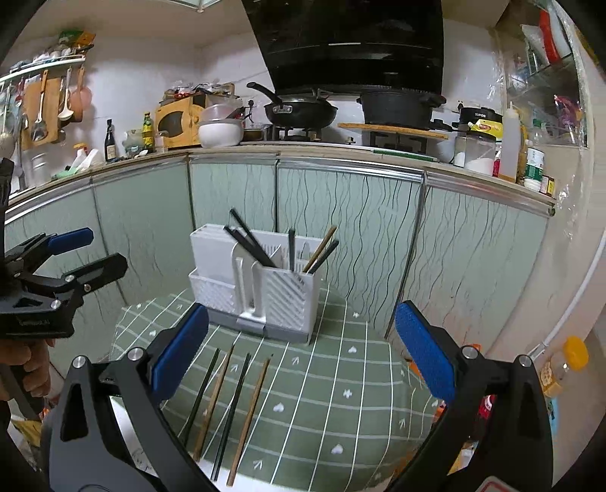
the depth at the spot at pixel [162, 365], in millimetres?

About 62 mm.

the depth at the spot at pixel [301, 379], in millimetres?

About 331 mm.

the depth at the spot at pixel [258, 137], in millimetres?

About 1004 mm.

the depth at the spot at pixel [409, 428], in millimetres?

About 244 mm.

